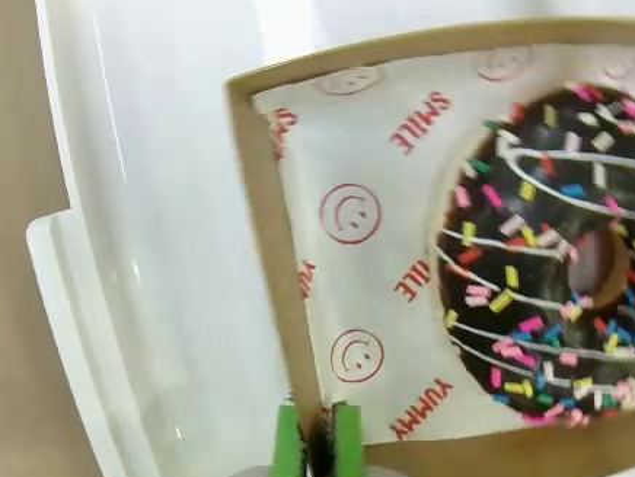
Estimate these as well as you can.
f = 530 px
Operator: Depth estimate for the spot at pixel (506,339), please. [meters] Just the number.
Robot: 0.123
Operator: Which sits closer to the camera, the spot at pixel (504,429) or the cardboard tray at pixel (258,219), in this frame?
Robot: cardboard tray at pixel (258,219)
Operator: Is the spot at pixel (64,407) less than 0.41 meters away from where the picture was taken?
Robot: yes
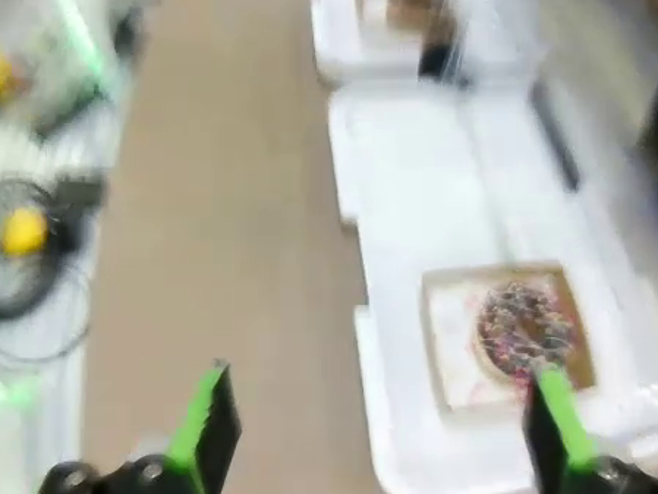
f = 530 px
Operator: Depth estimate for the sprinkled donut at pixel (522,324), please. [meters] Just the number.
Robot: 0.445
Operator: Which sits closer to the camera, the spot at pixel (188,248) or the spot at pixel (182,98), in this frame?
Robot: spot at pixel (188,248)
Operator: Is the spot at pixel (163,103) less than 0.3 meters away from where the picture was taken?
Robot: no
